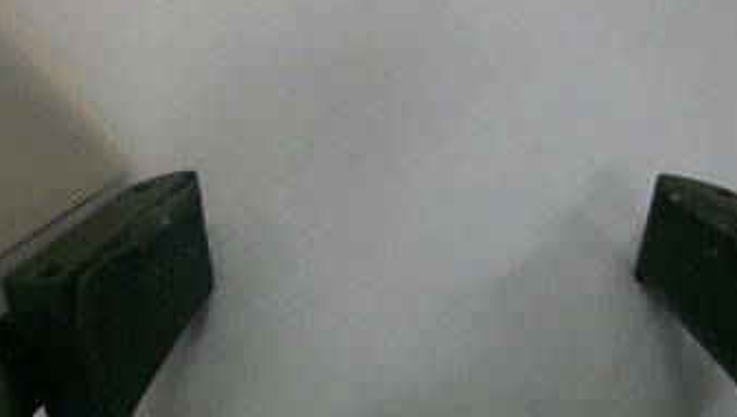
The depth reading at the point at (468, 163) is 11 centimetres.
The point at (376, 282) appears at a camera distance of 10 centimetres.
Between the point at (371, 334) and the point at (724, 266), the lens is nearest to the point at (724, 266).
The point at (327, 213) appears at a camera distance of 10 centimetres.
